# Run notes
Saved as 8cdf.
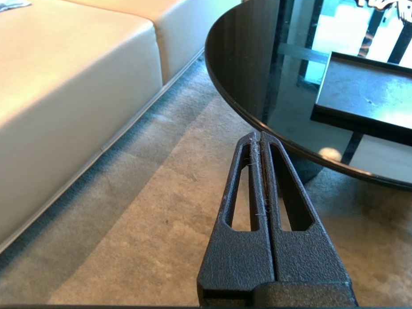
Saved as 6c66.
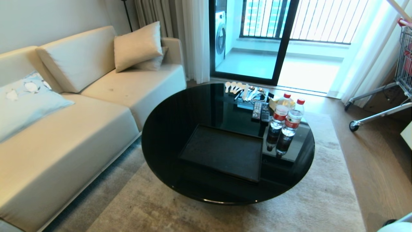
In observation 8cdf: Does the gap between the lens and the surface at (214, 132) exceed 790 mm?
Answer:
Yes
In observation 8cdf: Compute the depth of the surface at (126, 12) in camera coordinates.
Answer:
1010 mm
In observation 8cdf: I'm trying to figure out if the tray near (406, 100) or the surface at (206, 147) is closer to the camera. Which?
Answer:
The tray near (406, 100)
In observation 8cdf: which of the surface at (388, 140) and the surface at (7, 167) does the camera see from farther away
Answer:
The surface at (7, 167)
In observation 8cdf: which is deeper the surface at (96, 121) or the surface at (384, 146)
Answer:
The surface at (96, 121)
